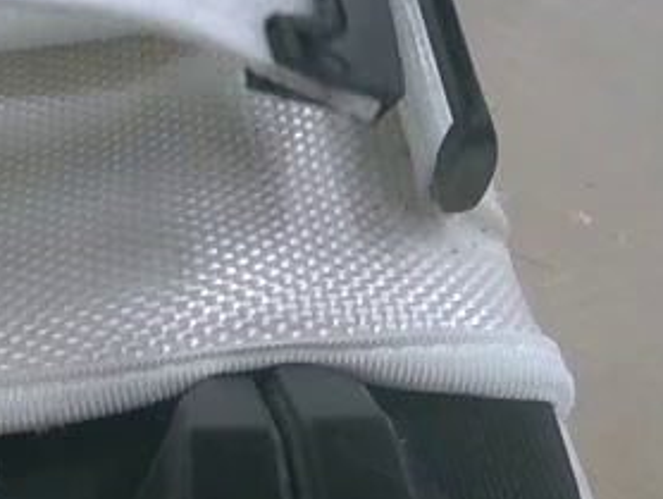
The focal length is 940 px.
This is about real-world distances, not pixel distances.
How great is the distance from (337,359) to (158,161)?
3.3 cm

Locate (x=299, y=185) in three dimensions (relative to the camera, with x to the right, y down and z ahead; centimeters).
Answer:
(-0.4, -0.7, 10.9)

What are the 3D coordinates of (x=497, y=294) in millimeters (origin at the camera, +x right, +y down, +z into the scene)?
(18, 5, 109)

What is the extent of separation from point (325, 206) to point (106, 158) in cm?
2.6

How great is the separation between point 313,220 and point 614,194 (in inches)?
2.62

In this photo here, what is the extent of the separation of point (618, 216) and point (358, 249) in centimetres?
6.0

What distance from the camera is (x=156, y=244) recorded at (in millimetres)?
103

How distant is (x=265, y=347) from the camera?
95 millimetres

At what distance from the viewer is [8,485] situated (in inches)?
3.61

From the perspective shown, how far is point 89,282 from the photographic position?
0.099m

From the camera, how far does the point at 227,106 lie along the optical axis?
0.375ft

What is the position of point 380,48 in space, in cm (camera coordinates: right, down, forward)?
(0.4, -2.0, 9.8)

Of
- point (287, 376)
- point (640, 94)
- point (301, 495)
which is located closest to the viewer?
point (301, 495)

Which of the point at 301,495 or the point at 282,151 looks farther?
the point at 282,151

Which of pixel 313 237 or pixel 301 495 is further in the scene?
pixel 313 237

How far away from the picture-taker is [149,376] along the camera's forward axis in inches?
3.65

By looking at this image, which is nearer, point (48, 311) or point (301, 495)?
point (301, 495)

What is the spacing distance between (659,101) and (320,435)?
0.402ft

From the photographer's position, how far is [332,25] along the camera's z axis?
95 millimetres

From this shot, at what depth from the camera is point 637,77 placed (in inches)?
7.21

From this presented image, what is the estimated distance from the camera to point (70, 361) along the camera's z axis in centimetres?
9.3

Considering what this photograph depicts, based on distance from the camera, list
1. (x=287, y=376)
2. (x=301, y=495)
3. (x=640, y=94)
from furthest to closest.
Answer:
(x=640, y=94), (x=287, y=376), (x=301, y=495)

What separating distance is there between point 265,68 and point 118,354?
3.1cm
